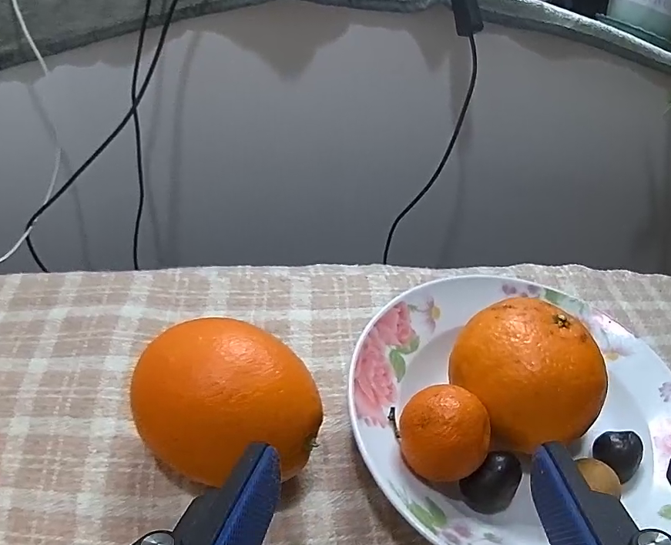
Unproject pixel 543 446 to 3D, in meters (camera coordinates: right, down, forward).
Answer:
(0.051, 0.043, 0.103)

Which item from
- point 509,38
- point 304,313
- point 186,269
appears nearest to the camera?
point 304,313

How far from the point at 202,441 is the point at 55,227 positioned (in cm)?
38.3

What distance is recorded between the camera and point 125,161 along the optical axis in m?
0.402

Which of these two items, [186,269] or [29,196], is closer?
[186,269]

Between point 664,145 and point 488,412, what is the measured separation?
464 millimetres

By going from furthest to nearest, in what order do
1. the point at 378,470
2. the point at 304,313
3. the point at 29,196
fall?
1. the point at 29,196
2. the point at 304,313
3. the point at 378,470

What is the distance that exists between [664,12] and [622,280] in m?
0.346

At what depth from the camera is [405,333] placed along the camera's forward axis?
227 millimetres

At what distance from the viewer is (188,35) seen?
1.130 feet

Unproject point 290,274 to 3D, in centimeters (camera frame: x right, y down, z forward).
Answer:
(-2.9, 0.1, 29.9)

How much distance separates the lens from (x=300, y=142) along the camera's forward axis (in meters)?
0.416

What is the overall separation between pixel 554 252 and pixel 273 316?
39.5 cm

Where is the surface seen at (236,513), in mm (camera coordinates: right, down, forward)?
(-22, 48, 87)

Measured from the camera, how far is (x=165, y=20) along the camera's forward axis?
325 millimetres

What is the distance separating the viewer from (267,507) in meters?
0.106

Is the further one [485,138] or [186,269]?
[485,138]

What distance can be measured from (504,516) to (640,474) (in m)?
0.075

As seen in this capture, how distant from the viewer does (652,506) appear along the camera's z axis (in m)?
0.154

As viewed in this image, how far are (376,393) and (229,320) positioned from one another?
6.8 cm

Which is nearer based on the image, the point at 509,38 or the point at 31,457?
the point at 31,457

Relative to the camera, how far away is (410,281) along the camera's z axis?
12.04 inches

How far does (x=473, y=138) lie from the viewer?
430 millimetres
